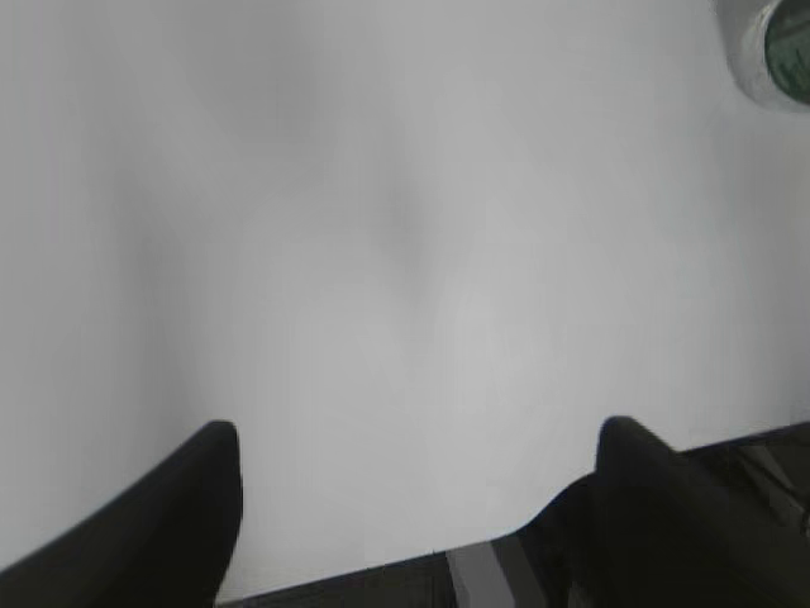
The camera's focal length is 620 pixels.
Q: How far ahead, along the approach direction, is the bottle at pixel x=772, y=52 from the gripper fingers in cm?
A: 22.2 cm
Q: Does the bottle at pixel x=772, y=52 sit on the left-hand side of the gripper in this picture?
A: no
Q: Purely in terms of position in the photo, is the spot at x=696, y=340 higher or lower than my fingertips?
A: higher
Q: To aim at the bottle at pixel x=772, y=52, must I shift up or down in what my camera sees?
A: up
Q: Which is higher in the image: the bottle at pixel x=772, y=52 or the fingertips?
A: the bottle at pixel x=772, y=52
